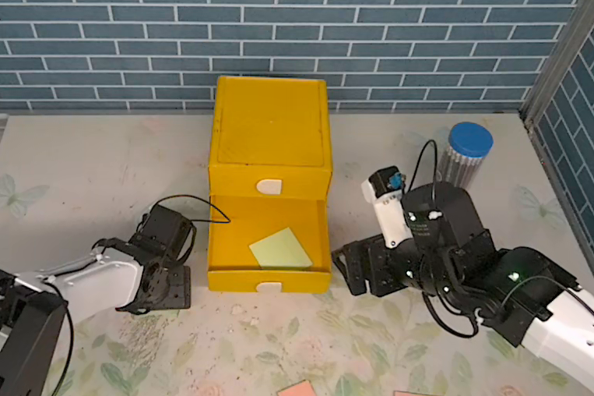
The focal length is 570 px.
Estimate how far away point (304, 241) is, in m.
0.939
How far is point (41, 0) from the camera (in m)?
1.060
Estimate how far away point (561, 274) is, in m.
0.531
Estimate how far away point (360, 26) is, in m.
1.099
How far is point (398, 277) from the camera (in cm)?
67.5
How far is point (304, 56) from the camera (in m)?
1.159
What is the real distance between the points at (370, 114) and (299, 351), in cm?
57.6
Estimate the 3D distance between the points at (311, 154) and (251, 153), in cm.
9.1
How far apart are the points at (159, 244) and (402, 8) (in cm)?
65.2
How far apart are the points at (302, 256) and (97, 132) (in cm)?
54.4
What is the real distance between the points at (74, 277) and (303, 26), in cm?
71.4
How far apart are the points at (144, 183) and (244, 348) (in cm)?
38.2
